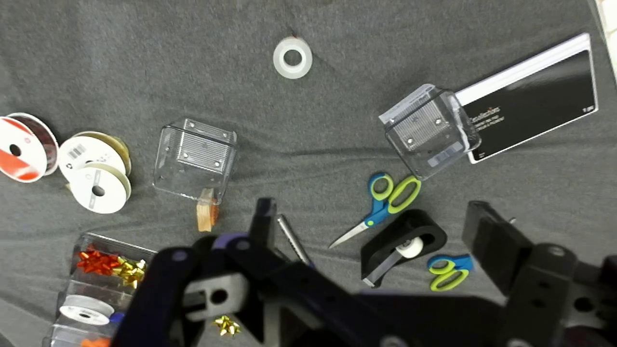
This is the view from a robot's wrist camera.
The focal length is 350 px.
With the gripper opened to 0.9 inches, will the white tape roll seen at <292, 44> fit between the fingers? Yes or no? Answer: No
